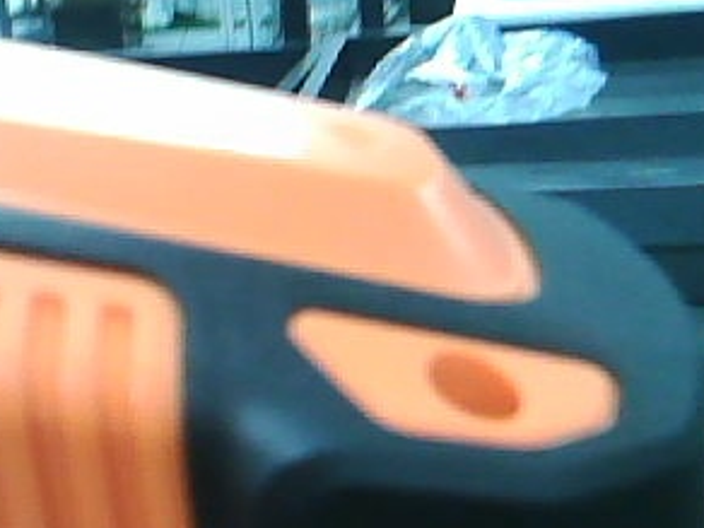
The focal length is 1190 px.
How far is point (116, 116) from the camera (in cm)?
8.3
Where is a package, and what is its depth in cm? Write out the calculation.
Location: (461, 71)
Edge pixels: (371, 74), (600, 64)
Size in the image = √((600 - 371)² + (74 - 64)²) = 229 px
Real size ≈ 29.4 cm
Depth = focal length × real size / size in the image = 1190 × 29.4 / 229 = 152.8 cm
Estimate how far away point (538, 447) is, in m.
0.067
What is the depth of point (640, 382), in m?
0.072
